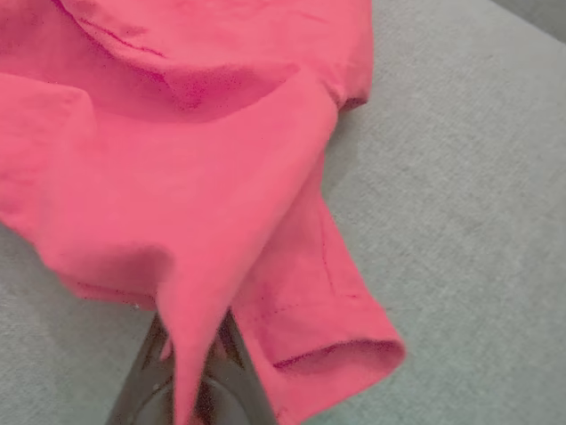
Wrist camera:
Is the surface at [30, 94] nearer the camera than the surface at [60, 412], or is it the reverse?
surface at [60, 412]
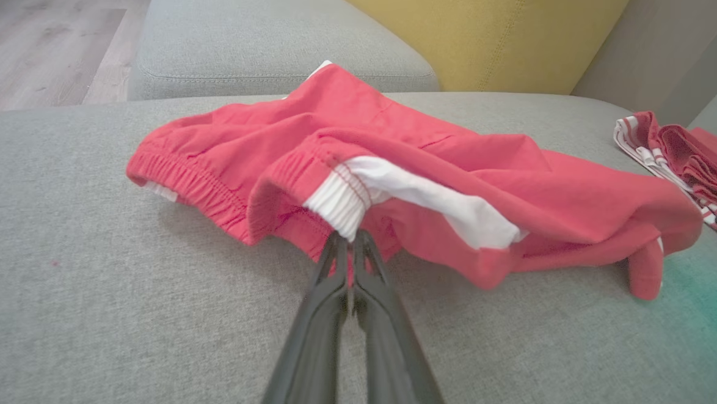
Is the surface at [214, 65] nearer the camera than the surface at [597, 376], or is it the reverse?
surface at [597, 376]
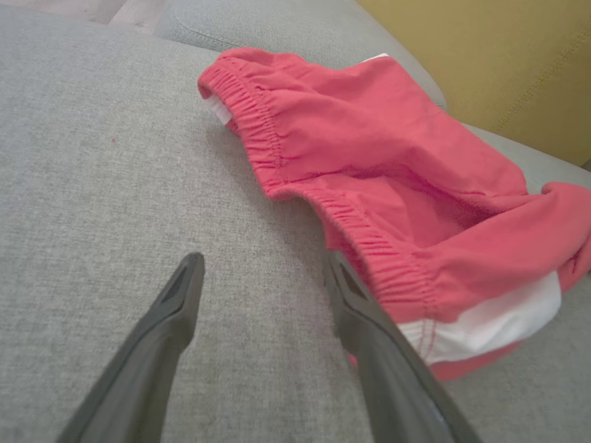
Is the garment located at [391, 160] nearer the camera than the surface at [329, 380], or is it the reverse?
surface at [329, 380]
